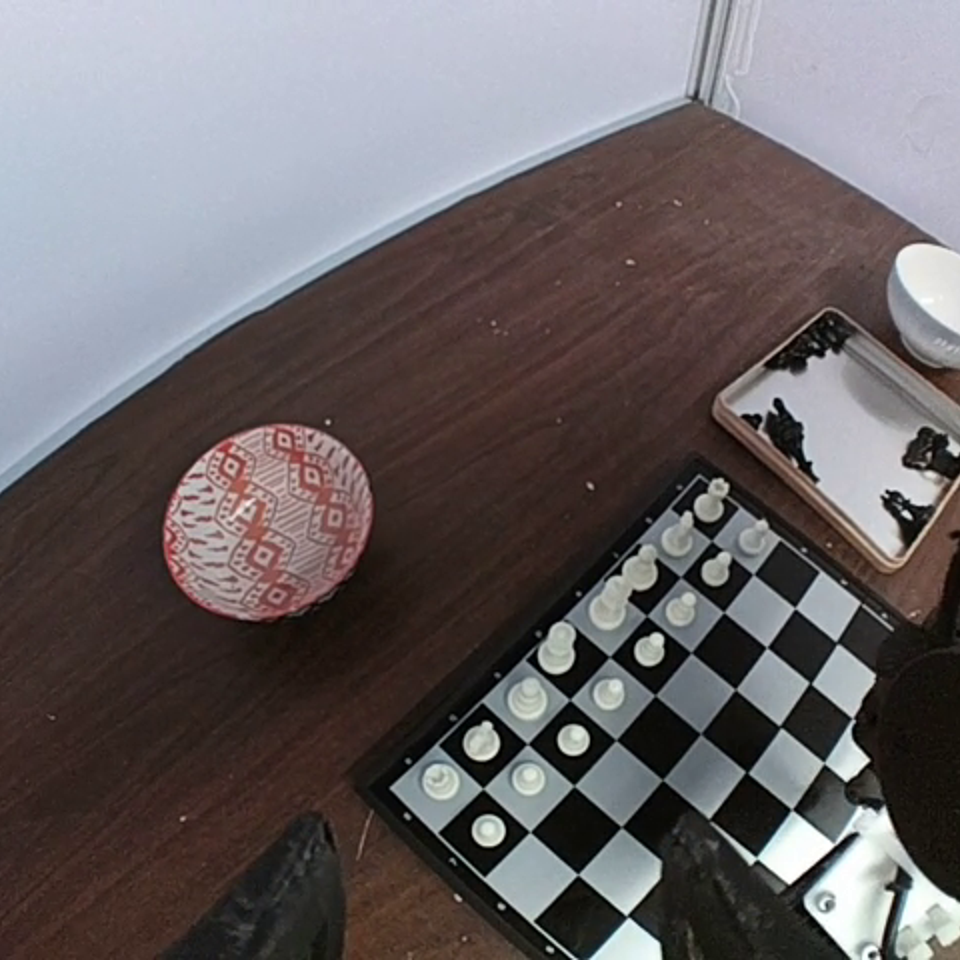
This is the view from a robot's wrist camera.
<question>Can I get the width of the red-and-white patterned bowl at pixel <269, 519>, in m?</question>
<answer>0.117 metres</answer>
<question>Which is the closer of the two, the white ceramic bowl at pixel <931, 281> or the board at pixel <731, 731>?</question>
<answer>The board</answer>
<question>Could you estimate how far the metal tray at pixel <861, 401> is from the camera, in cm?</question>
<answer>45.6 centimetres</answer>
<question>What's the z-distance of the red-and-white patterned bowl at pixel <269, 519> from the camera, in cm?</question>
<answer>39.1 centimetres</answer>
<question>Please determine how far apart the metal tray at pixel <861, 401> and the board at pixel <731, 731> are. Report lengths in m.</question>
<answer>0.283 metres</answer>
